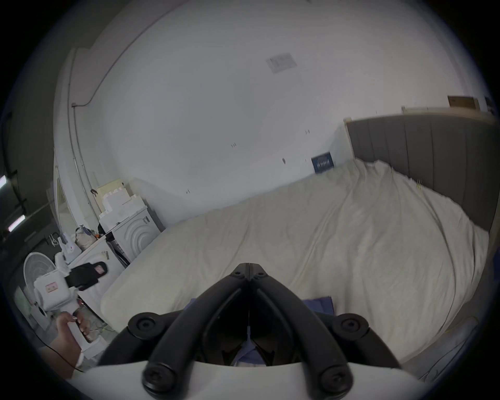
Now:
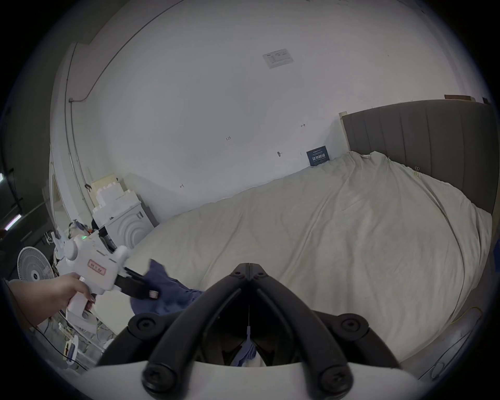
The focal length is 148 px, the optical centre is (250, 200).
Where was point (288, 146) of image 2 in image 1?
[293, 153]
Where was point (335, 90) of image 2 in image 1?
[340, 95]
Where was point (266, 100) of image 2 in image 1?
[271, 107]
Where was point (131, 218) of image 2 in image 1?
[137, 222]
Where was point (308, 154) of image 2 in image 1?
[312, 161]
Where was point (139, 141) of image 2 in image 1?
[144, 146]
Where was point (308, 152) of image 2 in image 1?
[312, 159]
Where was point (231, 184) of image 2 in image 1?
[236, 190]
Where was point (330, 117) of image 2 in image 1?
[334, 123]
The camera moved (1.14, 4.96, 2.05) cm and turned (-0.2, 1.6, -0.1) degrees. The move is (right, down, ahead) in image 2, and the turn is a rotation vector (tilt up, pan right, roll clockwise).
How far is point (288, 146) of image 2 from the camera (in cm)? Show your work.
Same point in image 1: (293, 153)
Lens distortion: small
With the camera's turn undone = (293, 153) rotated by (0.2, -1.6, 0.1) degrees = (289, 153)
Parallax in y = 153 - 146 = 7 px, too small to triangulate
Depth by eye ~ 111.9 cm
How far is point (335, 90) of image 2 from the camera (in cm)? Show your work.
Same point in image 1: (340, 95)
Lens distortion: too large to triangulate
Depth by eye ~ 86.9 cm
